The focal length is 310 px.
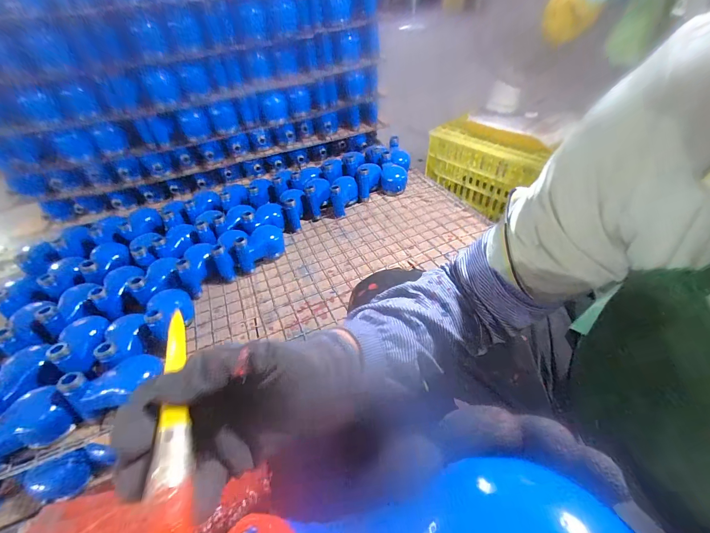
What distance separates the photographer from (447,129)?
3.366 feet

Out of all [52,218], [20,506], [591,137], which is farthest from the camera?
[52,218]

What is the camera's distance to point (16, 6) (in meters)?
0.614

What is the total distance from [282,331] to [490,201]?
80.3 centimetres

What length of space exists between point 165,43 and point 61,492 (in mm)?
922

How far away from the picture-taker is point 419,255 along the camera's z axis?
78.2cm

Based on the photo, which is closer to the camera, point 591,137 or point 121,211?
point 591,137

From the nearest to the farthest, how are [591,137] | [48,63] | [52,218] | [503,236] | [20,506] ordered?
[591,137] → [503,236] → [20,506] → [48,63] → [52,218]

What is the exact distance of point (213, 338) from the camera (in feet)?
2.151

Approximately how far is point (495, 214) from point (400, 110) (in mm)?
808

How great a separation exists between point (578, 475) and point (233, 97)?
1029 mm

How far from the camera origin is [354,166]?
0.963m

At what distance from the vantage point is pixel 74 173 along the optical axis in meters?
0.861

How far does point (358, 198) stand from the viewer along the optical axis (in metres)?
0.946

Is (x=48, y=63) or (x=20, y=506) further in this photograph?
(x=48, y=63)

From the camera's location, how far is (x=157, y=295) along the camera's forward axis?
66.6cm

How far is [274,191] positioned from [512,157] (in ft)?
2.325

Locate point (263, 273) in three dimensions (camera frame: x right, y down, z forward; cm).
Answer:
(-23.1, 1.9, 79.0)

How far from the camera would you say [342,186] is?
92.3 cm

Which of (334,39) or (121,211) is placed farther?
(121,211)

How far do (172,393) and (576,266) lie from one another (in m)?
0.280

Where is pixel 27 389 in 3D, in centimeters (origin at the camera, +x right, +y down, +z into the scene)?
(-54.2, 20.4, 51.5)

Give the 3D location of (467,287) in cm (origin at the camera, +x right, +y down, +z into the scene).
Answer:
(11.5, 2.1, 31.8)
